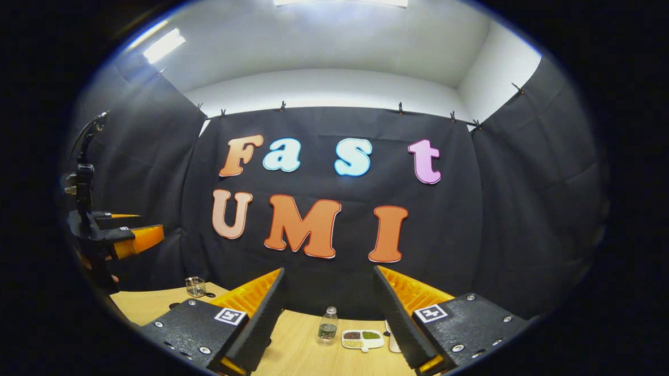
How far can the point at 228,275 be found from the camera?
813 mm

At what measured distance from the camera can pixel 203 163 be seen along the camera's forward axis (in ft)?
3.37

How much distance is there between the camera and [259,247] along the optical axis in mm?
857

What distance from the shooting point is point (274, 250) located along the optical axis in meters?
0.85

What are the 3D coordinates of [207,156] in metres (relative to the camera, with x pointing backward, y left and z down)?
(-1.039, 0.854, -0.268)

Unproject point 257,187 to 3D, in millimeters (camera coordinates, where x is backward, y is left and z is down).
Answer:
(-949, 416, -11)

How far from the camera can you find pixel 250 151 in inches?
39.84

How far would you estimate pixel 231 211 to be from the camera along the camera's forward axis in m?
0.93

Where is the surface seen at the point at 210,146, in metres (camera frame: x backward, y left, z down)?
(-1.054, 0.847, -0.348)

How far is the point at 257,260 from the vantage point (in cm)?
84.0

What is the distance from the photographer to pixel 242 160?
101.0cm

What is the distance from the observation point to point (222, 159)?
1.03 m
